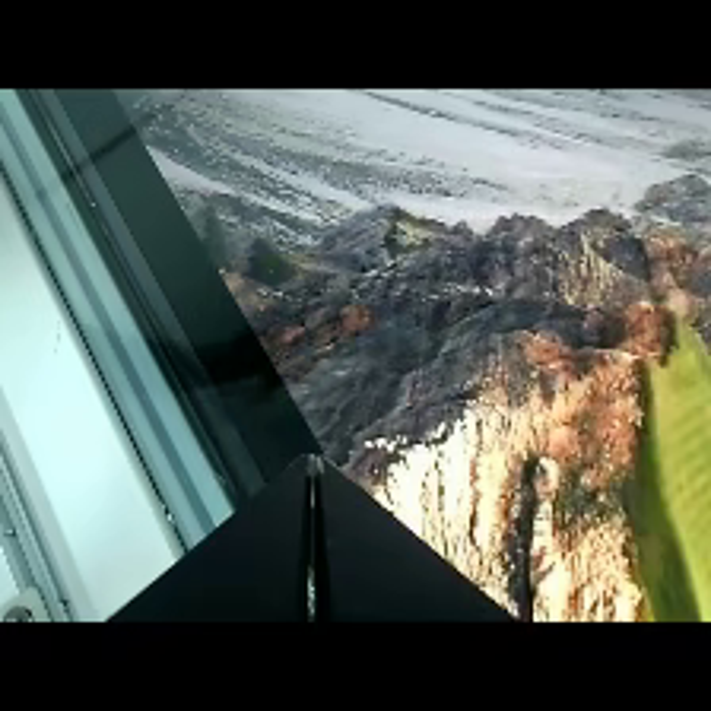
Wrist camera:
Is point x=157, y=426 less than 200 mm away from where the picture was taken? Answer yes or no.

no

Camera-to-point x=407, y=195 range? Measure in mm.

~475 mm

Estimate how far from the lens point x=268, y=163 is. Measure in mm.

~515 mm

What's the straight distance from point x=407, y=195 over to point x=268, y=163? Measure in mm.

~107 mm

Where along the depth axis is point x=96, y=588, counting from the camera? Measure in mm.

~470 mm

